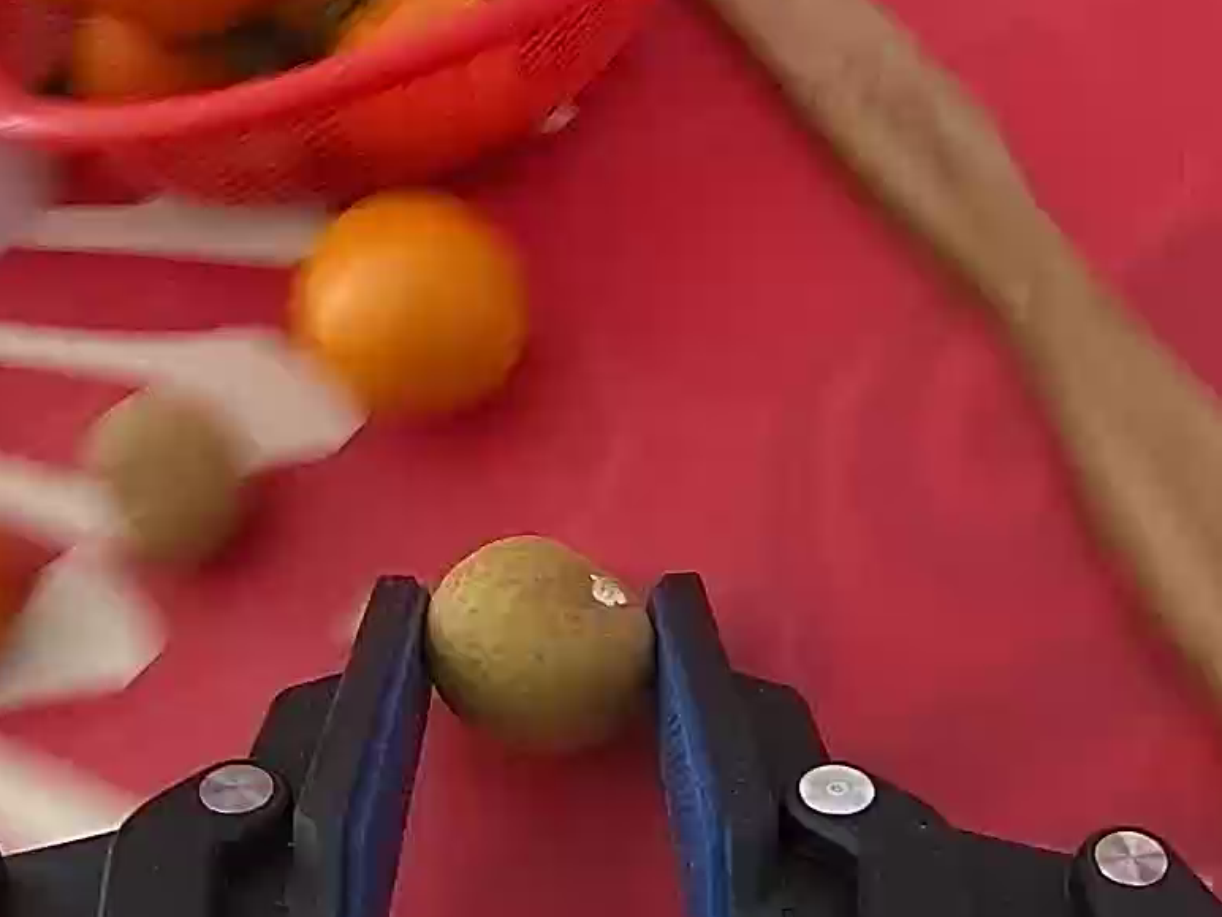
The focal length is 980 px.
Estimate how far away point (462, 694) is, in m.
0.10
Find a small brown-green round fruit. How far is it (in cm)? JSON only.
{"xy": [540, 665], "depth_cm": 10.0}
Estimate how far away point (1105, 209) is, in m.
0.16
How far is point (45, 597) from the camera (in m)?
0.15
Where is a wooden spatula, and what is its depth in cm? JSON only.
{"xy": [1083, 301], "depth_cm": 13.9}
